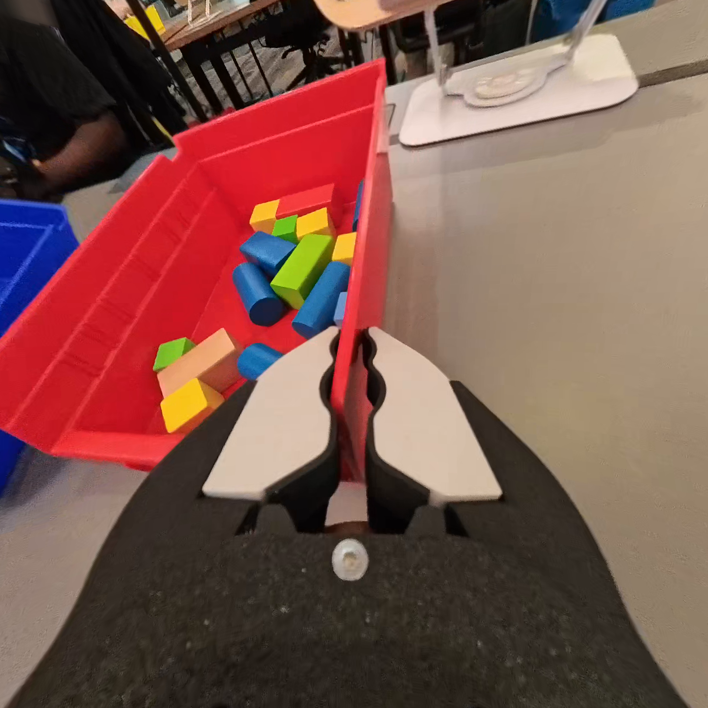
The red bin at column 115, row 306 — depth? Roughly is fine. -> roughly 0.22 metres
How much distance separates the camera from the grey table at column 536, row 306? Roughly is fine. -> roughly 0.20 metres
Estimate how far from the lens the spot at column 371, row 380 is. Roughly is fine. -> roughly 0.10 metres
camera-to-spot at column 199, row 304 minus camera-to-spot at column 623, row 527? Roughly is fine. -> roughly 0.16 metres
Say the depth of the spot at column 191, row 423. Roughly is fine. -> roughly 0.19 metres
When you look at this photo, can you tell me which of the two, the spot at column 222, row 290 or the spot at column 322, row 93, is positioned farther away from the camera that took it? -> the spot at column 222, row 290
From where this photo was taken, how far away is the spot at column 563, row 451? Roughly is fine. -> roughly 0.15 metres
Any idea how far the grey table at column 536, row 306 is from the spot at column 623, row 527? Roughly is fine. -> roughly 0.13 metres
